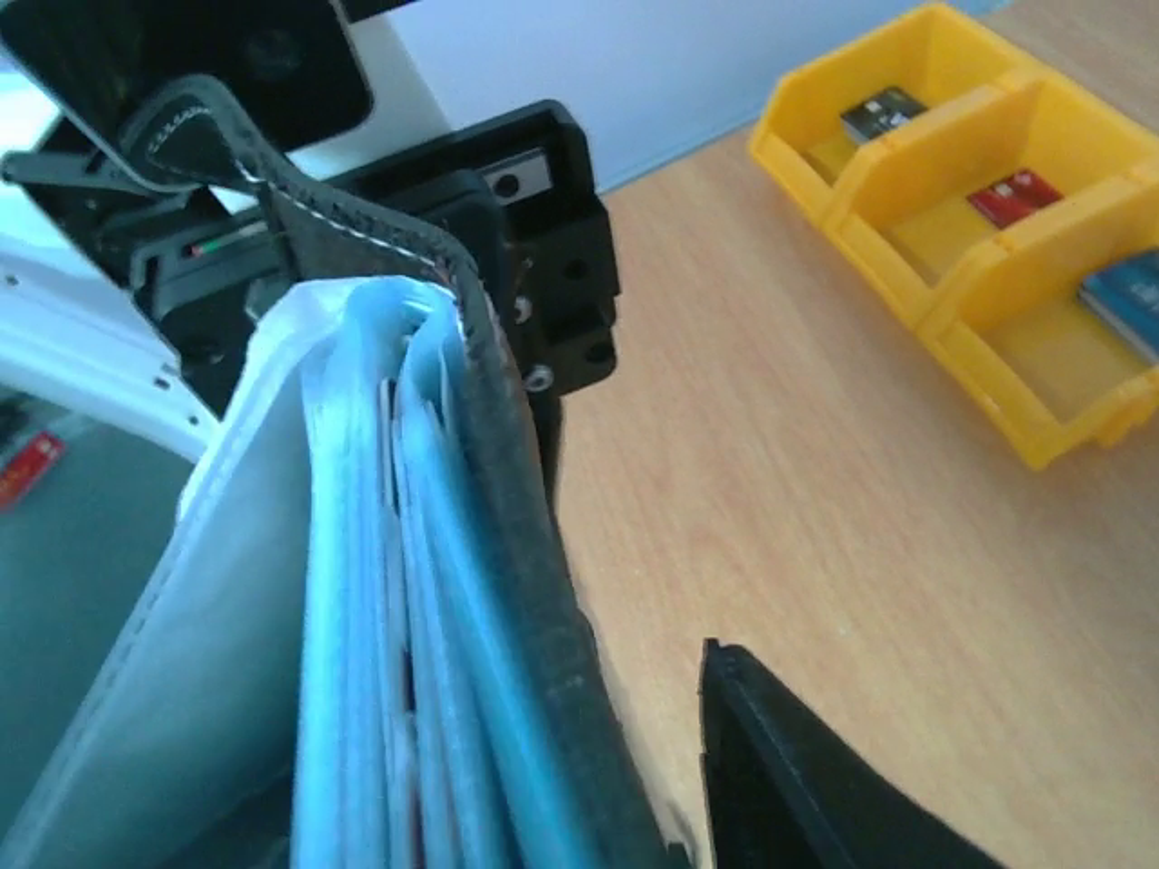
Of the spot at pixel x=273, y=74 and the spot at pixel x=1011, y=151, the spot at pixel x=273, y=74 is higher.
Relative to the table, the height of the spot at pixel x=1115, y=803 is 0 cm.
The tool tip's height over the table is 37 cm.
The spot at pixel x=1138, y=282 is 2 cm above the table.
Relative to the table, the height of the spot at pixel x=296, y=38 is 41 cm.
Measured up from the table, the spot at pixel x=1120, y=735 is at 0 cm.
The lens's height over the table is 46 cm.
